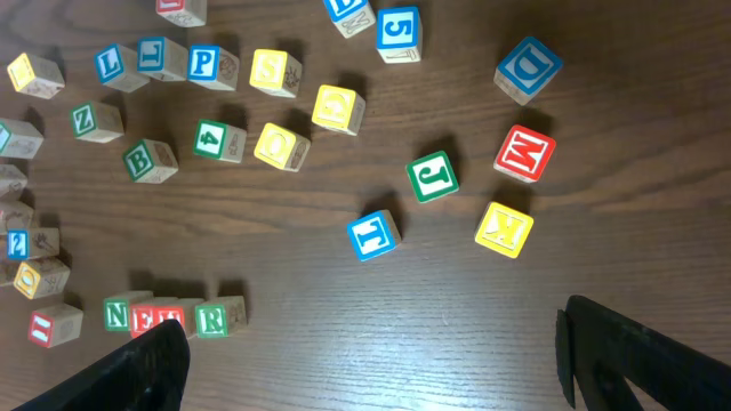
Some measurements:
**Question:** I'm trying to figure out if the point at column 592, row 290 or the point at column 25, row 160 is closer to the camera. Which?
**Answer:** The point at column 592, row 290

**Question:** What distance separates the point at column 111, row 176 from the camera?
**Answer:** 15.0 inches

**Question:** How much is the distance from the point at column 725, row 139 to the point at column 605, row 64?
**Answer:** 3.5 inches

